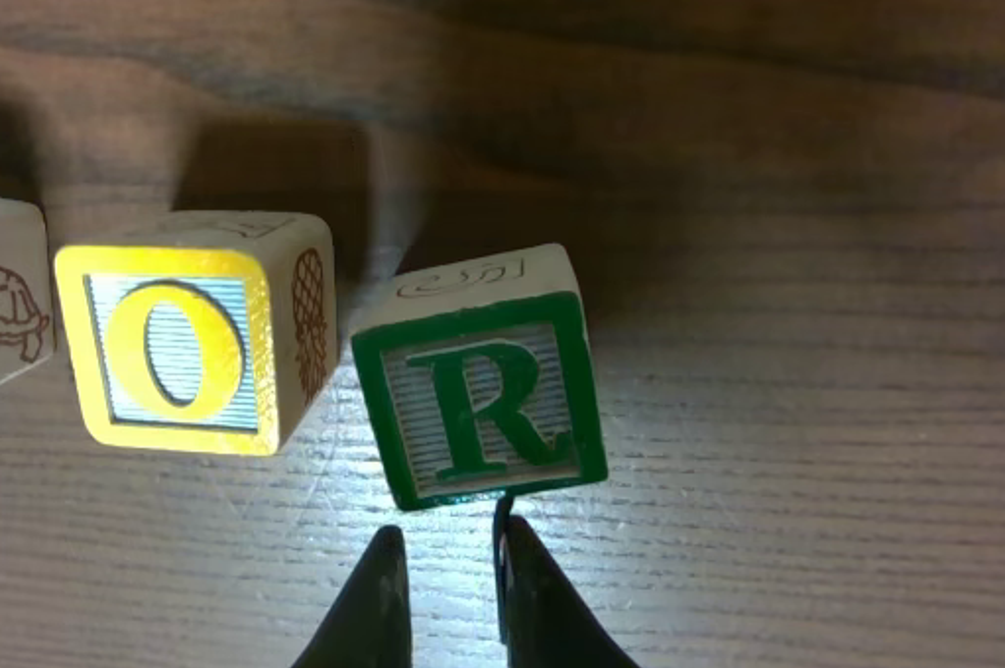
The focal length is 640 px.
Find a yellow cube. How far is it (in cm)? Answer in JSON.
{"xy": [199, 307], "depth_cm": 8.4}
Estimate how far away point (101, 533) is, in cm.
13.7
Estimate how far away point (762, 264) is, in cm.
10.2
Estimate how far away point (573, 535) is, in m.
0.122
